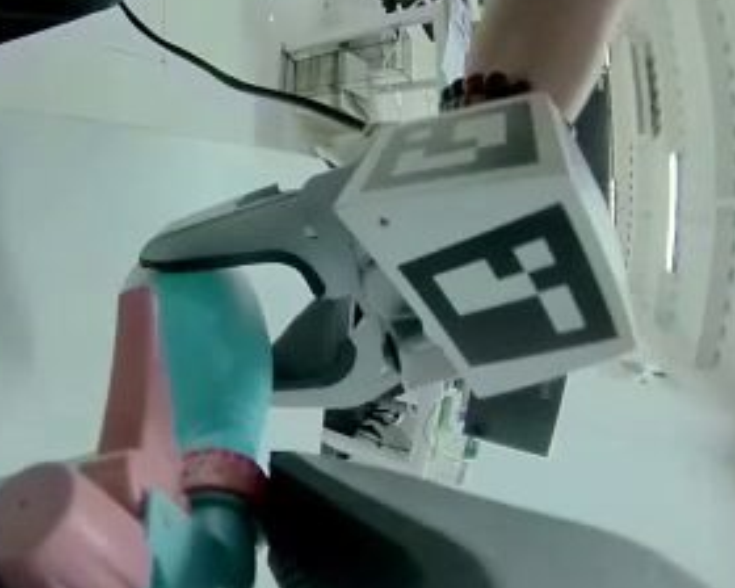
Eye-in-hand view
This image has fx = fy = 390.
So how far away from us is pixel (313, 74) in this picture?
Somewhere near 167.3 centimetres.
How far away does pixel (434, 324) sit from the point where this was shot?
Somewhere near 14.8 centimetres.
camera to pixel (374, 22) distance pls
Around 147.6 centimetres.
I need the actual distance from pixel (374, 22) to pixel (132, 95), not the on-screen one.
I get 104.9 centimetres.
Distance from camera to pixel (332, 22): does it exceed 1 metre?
yes
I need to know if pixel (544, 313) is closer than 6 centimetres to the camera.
no
